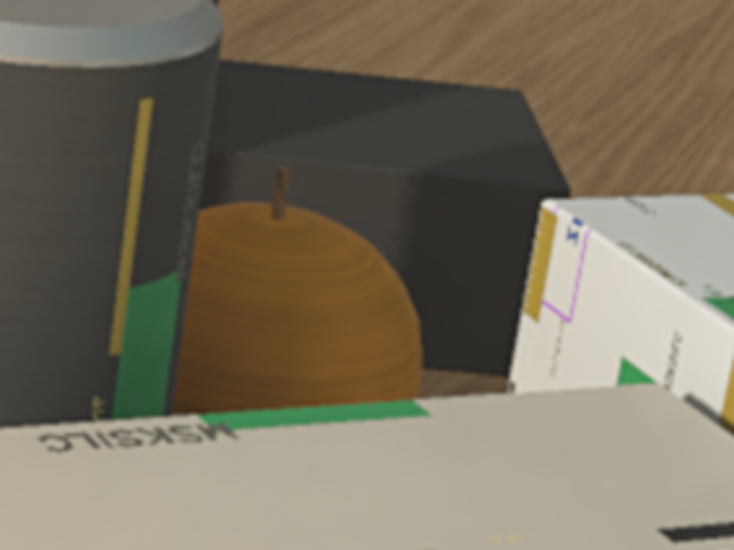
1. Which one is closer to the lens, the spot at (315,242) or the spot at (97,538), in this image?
spot at (97,538)
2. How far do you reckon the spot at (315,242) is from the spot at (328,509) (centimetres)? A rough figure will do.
14
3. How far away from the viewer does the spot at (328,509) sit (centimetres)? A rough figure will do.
41
